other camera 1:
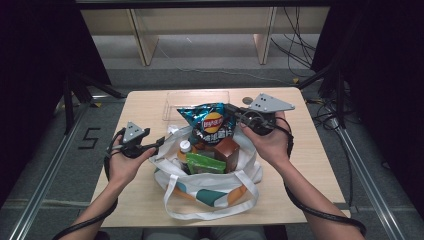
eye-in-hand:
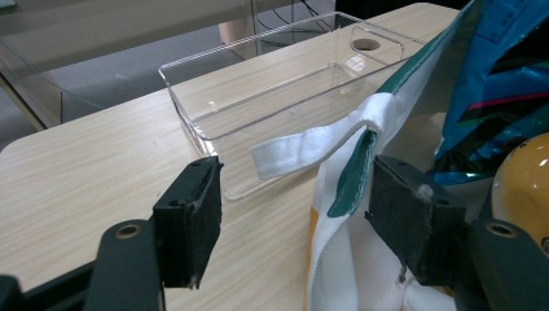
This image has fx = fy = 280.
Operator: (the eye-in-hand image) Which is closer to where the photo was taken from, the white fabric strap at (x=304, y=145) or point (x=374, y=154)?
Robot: Of the white fabric strap at (x=304, y=145) and point (x=374, y=154), the shallower in depth is point (x=374, y=154).
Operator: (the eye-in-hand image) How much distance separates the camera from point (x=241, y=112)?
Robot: Looking through the camera, point (x=241, y=112) is about 14.6 inches away.
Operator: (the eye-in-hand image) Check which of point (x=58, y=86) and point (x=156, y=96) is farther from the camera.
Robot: Of point (x=58, y=86) and point (x=156, y=96), the one with the larger depth is point (x=58, y=86).
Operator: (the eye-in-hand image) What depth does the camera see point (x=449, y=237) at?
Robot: Point (x=449, y=237) lies at roughly 2.6 inches from the camera.
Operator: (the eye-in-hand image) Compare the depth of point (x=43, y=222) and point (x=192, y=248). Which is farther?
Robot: Between point (x=43, y=222) and point (x=192, y=248), the object deeper in the scene is point (x=43, y=222).
